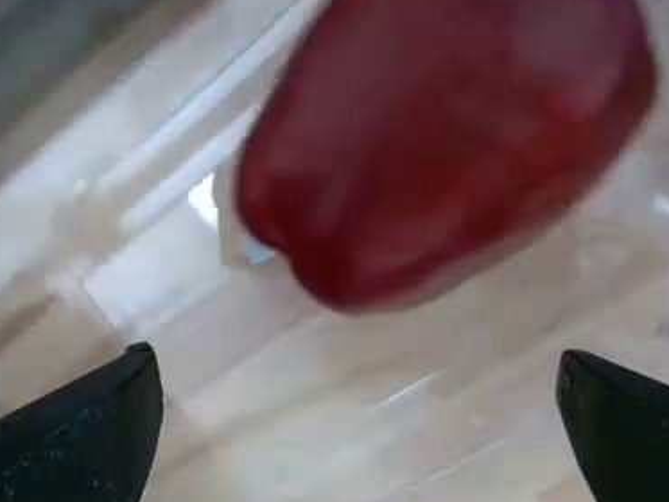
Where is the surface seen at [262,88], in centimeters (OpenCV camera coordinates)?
(-2.0, -4.4, 16.1)

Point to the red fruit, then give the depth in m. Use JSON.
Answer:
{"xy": [447, 121], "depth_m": 0.110}

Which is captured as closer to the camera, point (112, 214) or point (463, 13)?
point (463, 13)

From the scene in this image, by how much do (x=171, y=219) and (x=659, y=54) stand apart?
0.449 ft

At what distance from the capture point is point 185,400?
0.601 ft

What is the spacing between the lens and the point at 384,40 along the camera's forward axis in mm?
110

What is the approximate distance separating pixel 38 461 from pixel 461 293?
0.13m

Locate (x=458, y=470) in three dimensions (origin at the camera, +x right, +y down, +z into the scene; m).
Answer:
(0.038, 0.069, 0.180)

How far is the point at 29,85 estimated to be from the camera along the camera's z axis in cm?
16.5

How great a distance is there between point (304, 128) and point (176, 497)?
140 mm

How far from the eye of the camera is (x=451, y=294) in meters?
0.17

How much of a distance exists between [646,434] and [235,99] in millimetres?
126

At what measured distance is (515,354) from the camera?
0.560 ft

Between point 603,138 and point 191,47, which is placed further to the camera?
point 191,47

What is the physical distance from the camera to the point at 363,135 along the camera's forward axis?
11.3cm

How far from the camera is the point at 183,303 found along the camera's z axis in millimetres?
176

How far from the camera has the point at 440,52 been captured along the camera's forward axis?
109mm

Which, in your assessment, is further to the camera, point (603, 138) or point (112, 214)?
point (112, 214)
